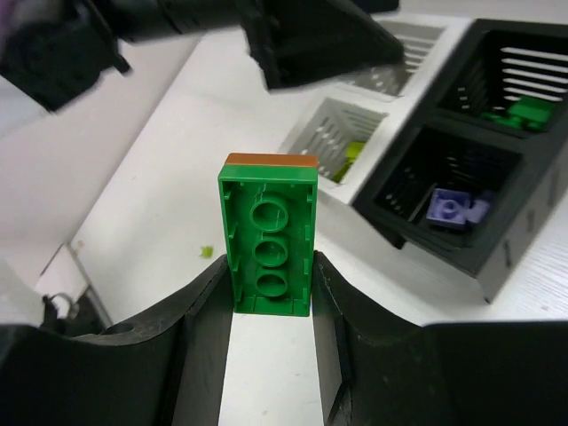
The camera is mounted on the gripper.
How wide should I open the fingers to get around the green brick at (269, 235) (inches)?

approximately 1.2 in

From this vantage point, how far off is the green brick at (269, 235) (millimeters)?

approximately 127 mm

